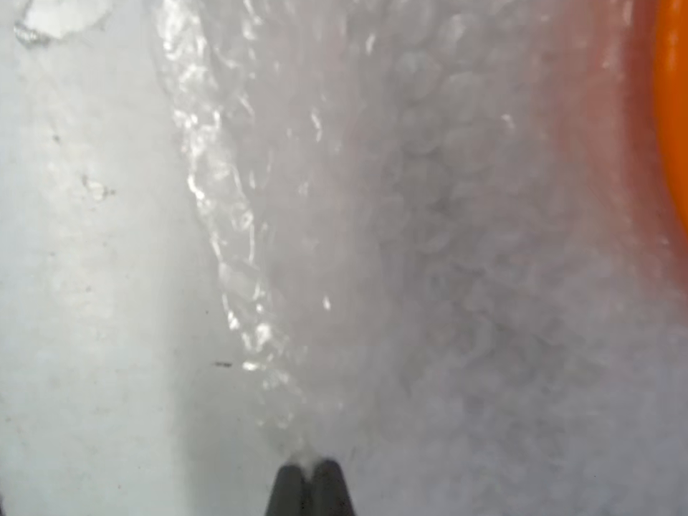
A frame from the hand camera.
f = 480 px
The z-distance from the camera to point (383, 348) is 115 millimeters.
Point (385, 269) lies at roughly 109 millimeters from the camera.
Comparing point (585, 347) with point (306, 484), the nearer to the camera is point (306, 484).
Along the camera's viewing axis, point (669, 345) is 131 millimeters out.
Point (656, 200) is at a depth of 117 millimeters.
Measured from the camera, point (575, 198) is 112 millimeters away.
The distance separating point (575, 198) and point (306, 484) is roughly 80 millimeters.
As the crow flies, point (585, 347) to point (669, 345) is 23 millimeters.
